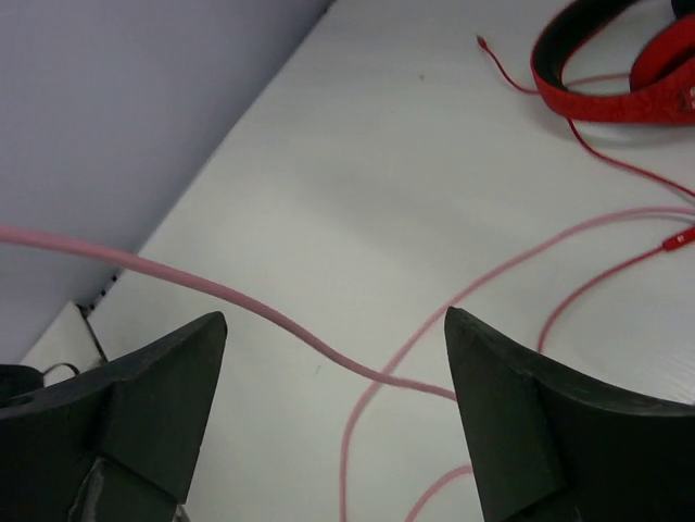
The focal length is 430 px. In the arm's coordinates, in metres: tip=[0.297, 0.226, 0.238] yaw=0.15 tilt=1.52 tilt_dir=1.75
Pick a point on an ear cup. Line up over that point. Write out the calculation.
Ear cup: pixel (671, 48)
Going straight down, the gripper lands at: (491, 448)
Gap right in the picture: about 0.189 m
Gap up in the picture: about 0.214 m
Picture right, in the arm's axes = (cos(yaw), sin(yaw)) = (cos(0.15), sin(0.15)) = (0.989, 0.149)
Picture up, in the arm's axes = (-sin(yaw), cos(yaw)) = (-0.149, 0.989)
Move = gap right * picture right + gap up * picture up = 0.189 * (0.989, 0.149) + 0.214 * (-0.149, 0.989) = (0.155, 0.240) m
Target = tip + move = (0.297, 0.226) + (0.155, 0.240) = (0.452, 0.466) m
Distance to move = sqrt(0.155^2 + 0.240^2) = 0.286 m
Lined up to begin with (within 0.02 m)? 0.286 >= 0.02, so no
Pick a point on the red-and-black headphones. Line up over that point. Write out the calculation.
Red-and-black headphones: pixel (659, 97)
Going straight down, the gripper lands at: (491, 448)
Gap right in the picture: about 0.178 m
Gap up in the picture: about 0.201 m
Picture right, in the arm's axes = (cos(yaw), sin(yaw)) = (cos(0.15), sin(0.15)) = (0.989, 0.149)
Picture up, in the arm's axes = (-sin(yaw), cos(yaw)) = (-0.149, 0.989)
Move = gap right * picture right + gap up * picture up = 0.178 * (0.989, 0.149) + 0.201 * (-0.149, 0.989) = (0.146, 0.225) m
Target = tip + move = (0.297, 0.226) + (0.146, 0.225) = (0.443, 0.451) m
Distance to move = sqrt(0.146^2 + 0.225^2) = 0.268 m
Lined up to begin with (within 0.02 m)? 0.268 >= 0.02, so no
